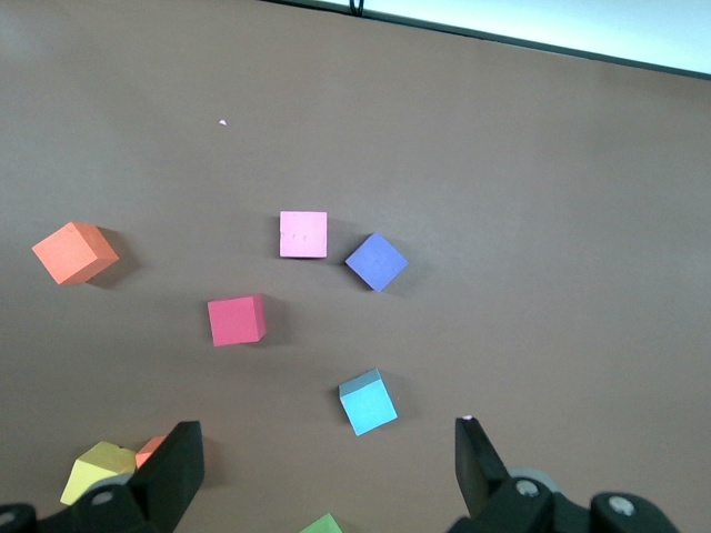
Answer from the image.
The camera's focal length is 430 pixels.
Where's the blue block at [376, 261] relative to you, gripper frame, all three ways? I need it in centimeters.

3.9 centimetres to the right, 2.1 centimetres up, 41.1 centimetres forward

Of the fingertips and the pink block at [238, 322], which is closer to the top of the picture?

the pink block at [238, 322]

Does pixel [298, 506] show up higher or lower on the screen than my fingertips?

lower

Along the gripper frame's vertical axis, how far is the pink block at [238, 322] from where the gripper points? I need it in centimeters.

5.7 centimetres down

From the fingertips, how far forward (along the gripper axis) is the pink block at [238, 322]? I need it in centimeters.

39.3 centimetres

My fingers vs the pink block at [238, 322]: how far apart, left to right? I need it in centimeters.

14.1 centimetres to the left

